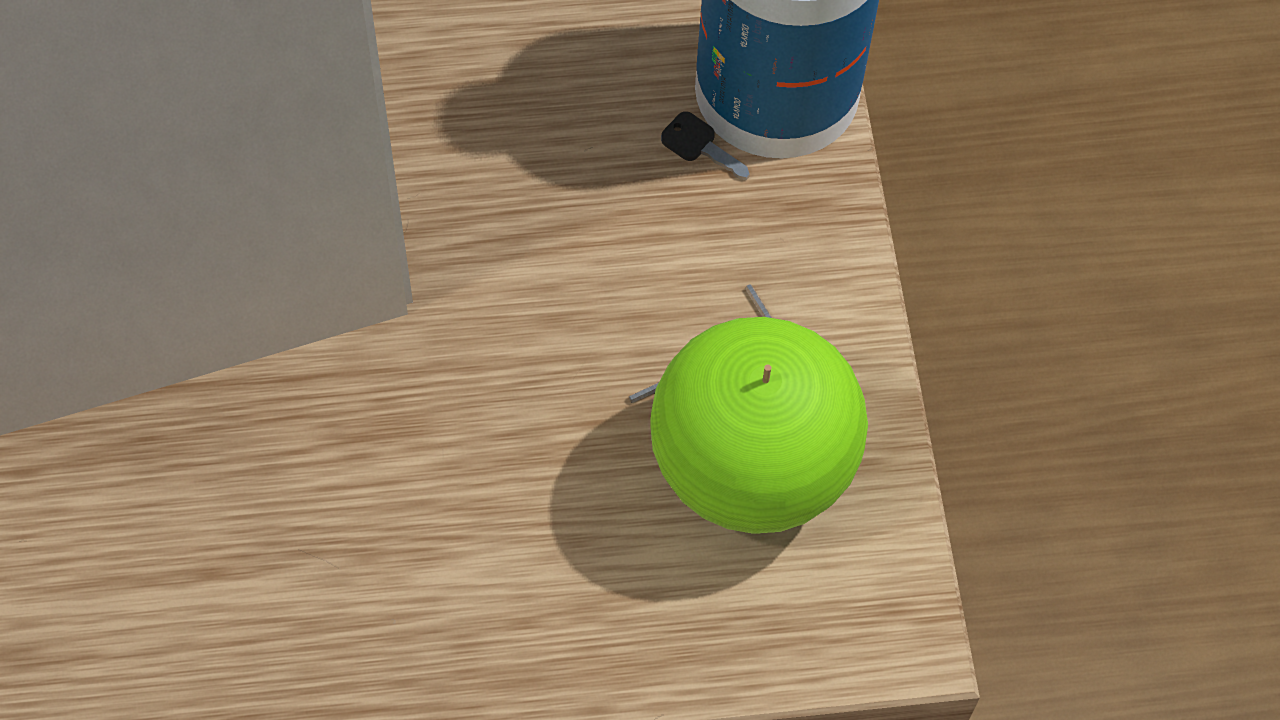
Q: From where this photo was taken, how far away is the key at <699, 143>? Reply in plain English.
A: About 0.945 m.
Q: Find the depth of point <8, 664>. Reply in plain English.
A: That's 0.840 m.
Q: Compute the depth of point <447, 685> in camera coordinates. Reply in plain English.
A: The depth is 0.840 m.
